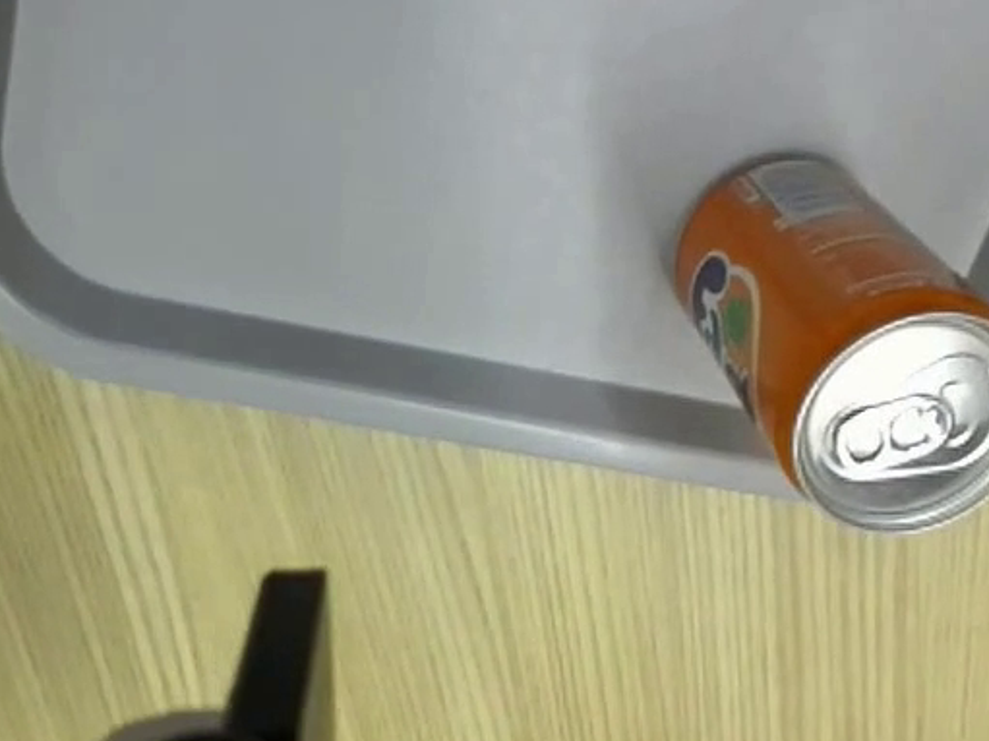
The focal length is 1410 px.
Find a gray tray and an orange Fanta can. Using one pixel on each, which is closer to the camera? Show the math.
Gray tray: at (357, 169), depth: about 36.9 cm
Orange Fanta can: at (850, 312), depth: about 29.9 cm
Compare the depths: 29.9 < 36.9
Answer: orange Fanta can
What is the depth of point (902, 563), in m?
0.456
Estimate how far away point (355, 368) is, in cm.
38.9
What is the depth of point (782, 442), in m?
0.308
